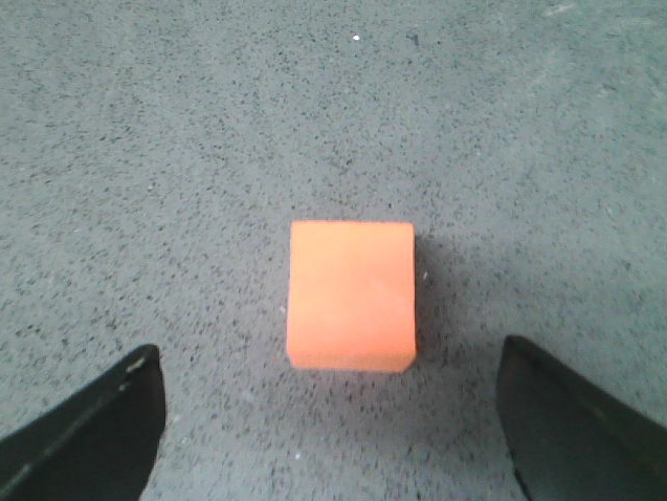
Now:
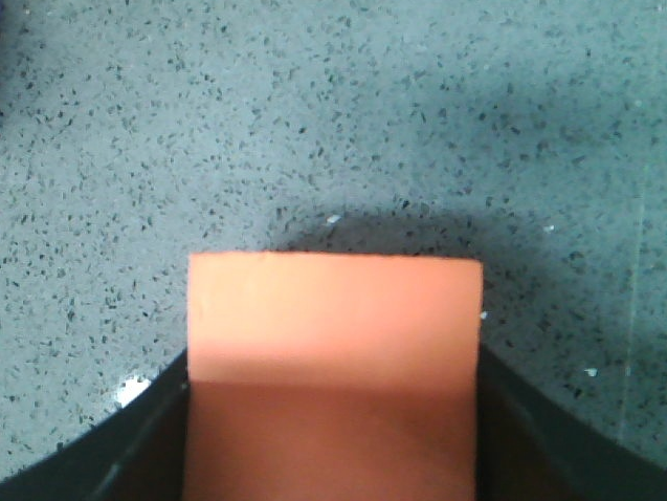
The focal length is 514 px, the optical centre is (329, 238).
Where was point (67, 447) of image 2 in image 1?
on the gripper
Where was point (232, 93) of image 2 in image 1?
out of view
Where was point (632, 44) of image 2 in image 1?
[86, 133]
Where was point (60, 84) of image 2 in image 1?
out of view
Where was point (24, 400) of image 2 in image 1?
out of view
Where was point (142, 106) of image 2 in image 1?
out of view
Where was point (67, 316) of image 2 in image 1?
out of view
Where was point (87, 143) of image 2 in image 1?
out of view
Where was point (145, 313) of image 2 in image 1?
out of view
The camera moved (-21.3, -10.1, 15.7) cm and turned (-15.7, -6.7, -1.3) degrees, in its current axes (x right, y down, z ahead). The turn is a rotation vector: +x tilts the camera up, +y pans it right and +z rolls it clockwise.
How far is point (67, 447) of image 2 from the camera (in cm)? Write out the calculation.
Same point in image 1: it moves with the camera, so can't triangulate
Depth by eye ≈ 7.2 cm
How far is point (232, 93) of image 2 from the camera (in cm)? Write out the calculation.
Same point in image 1: out of view, so can't triangulate
Depth by eye ≈ 17.7 cm
